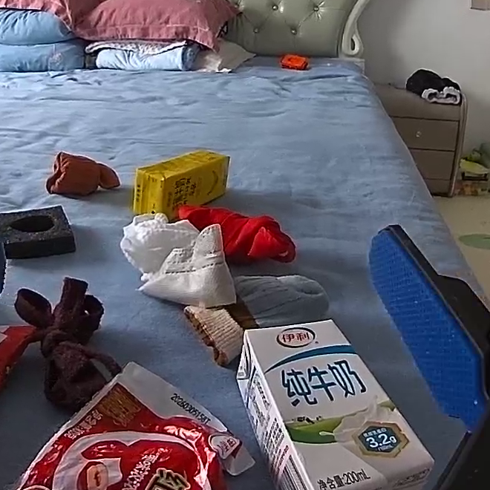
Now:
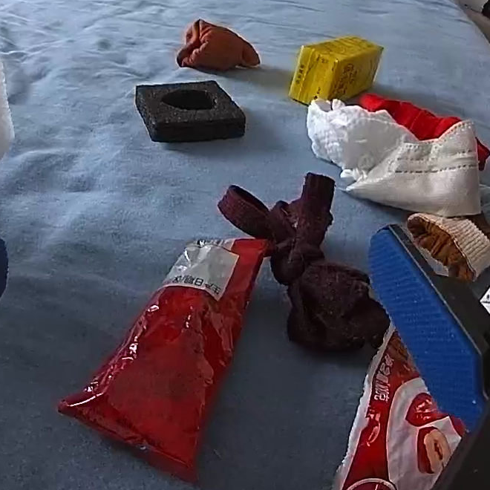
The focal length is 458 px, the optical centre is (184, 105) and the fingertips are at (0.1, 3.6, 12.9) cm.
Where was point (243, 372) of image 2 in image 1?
[4, 413]
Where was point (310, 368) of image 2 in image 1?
[51, 415]
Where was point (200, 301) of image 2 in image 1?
out of view
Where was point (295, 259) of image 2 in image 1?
[48, 340]
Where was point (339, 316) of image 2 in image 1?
[68, 380]
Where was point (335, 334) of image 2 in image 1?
[70, 394]
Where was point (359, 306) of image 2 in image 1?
[82, 374]
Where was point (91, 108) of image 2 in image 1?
out of view
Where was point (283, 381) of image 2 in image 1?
[29, 421]
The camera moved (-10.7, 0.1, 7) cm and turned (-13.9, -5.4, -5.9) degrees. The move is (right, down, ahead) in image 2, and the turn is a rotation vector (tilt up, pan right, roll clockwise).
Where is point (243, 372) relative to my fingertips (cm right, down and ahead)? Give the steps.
In image 1: (4, 413)
Lens distortion: too large to triangulate
Estimated depth ≈ 14.8 cm
Right of the camera ≈ 2.2 cm
Down from the camera ≈ 9.9 cm
From the fingertips = (right, down, depth) − fingertips = (2.2, 9.9, 14.8) − (0.1, 3.6, 12.9) = (2.1, 6.3, 1.9) cm
If I closed now, would that point be between the fingertips? no
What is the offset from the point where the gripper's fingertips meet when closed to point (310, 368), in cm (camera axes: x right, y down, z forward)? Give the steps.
In image 1: (51, 415)
Lens distortion: too large to triangulate
Estimated depth ≈ 14.9 cm
Right of the camera ≈ 4.8 cm
Down from the camera ≈ 10.1 cm
From the fingertips = (right, down, depth) − fingertips = (4.8, 10.1, 14.9) − (0.1, 3.6, 12.9) = (4.7, 6.5, 2.0) cm
If I closed now, would that point be between the fingertips? no
